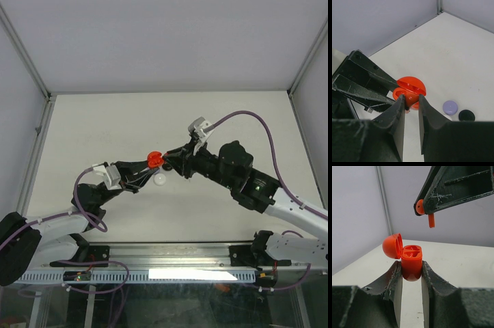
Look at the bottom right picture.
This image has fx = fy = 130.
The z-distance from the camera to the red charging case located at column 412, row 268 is 0.121m.
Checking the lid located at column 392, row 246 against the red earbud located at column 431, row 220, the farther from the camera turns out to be the red earbud.
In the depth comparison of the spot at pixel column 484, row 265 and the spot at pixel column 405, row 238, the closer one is the spot at pixel column 484, row 265.
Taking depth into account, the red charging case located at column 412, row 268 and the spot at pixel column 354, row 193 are 0.727m apart.
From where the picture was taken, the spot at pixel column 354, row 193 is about 0.701m away.
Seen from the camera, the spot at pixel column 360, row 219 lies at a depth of 0.753m.
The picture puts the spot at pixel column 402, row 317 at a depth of 0.373m.
